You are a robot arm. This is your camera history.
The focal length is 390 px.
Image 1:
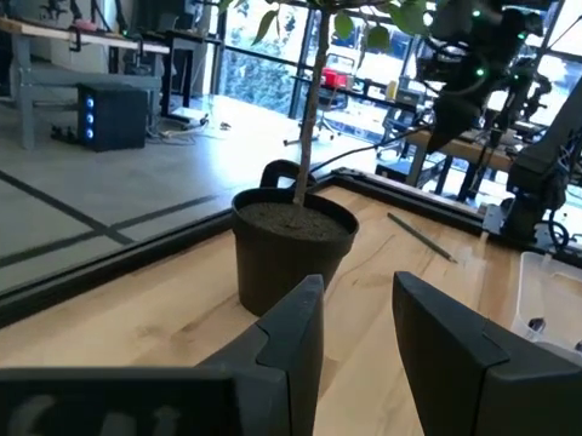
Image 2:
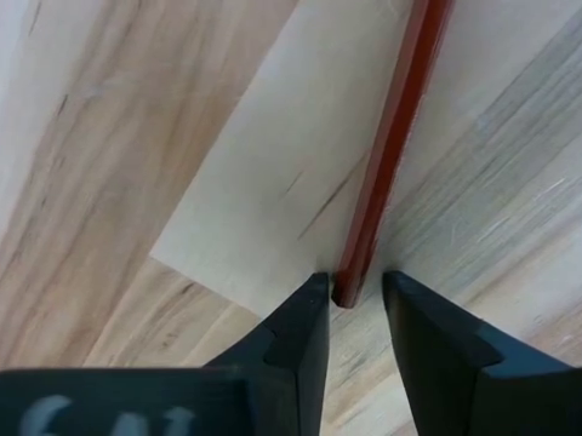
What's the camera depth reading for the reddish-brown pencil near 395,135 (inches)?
Roughly 3.3 inches from the viewpoint.

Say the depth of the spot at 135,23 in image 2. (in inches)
Looks like 3.1 inches.

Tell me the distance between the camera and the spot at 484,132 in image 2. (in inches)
Looks like 3.2 inches.

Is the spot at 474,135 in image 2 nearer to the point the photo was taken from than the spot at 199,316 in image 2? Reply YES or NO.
YES.

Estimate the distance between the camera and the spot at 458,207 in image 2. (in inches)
3.5 inches from the camera.

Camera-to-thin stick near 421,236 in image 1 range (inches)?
Looks like 24.8 inches.

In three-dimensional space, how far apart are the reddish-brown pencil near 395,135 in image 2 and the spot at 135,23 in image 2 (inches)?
The distance is about 2.2 inches.

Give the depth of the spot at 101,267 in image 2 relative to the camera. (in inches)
It's roughly 4.4 inches from the lens.

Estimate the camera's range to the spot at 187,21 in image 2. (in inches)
It's 3.1 inches away.

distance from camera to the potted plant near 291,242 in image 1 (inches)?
12.7 inches.

